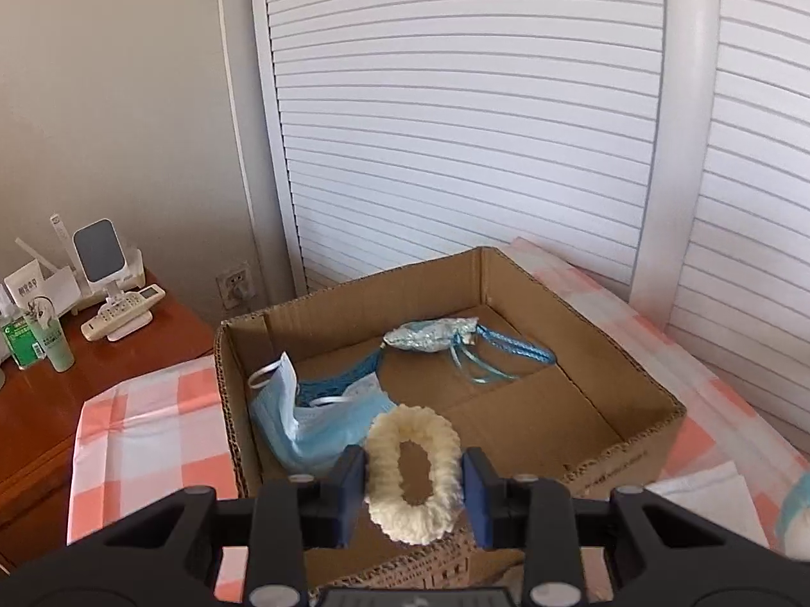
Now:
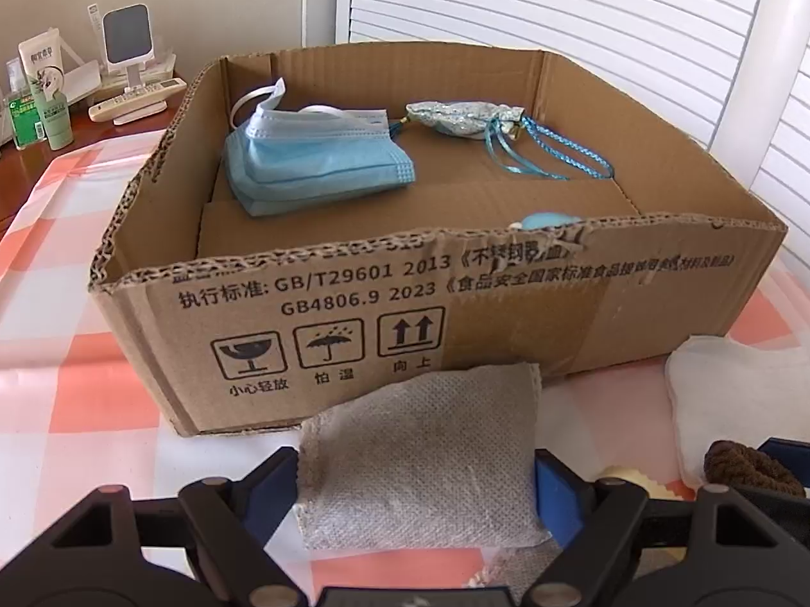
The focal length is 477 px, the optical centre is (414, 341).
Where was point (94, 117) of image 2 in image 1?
[88, 336]
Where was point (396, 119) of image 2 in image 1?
[376, 346]
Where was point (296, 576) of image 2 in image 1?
out of view
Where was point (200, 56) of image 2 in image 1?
[160, 240]
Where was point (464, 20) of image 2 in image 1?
[396, 176]
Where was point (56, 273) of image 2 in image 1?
hidden
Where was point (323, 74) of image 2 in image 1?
[308, 319]
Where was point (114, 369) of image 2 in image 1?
out of view
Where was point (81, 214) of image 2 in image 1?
[142, 475]
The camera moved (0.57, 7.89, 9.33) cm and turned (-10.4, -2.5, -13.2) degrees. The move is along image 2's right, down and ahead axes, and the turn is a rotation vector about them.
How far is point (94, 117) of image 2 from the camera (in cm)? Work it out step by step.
Same point in image 1: (88, 336)
Lens distortion: too large to triangulate
Depth ~ 44.5 cm
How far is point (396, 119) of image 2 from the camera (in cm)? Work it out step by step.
Same point in image 1: (376, 346)
Lens distortion: too large to triangulate
Depth ~ 31.2 cm
